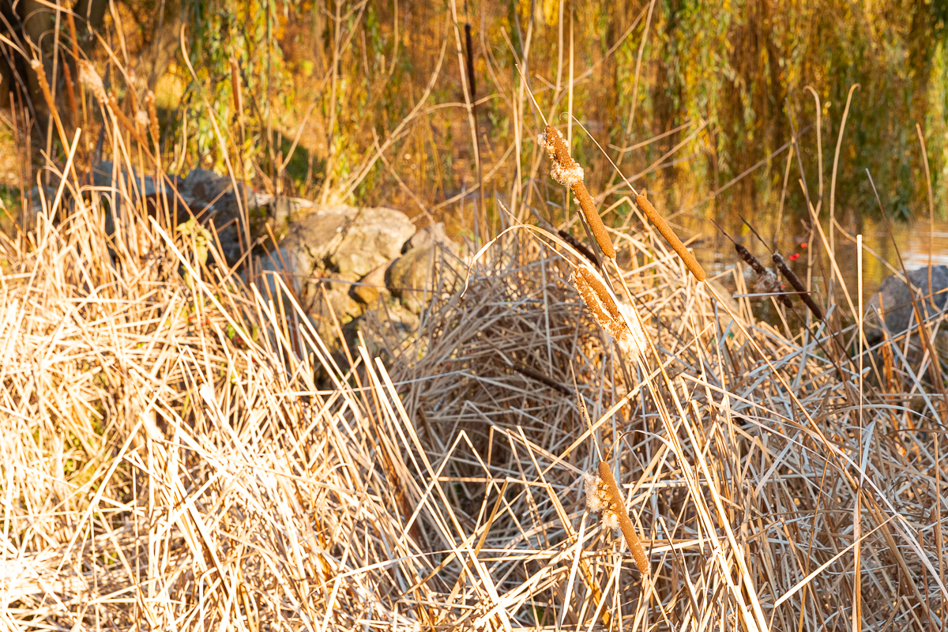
How big is the brown cattail seed head @ (622,517) along its longest side?
0.15 m
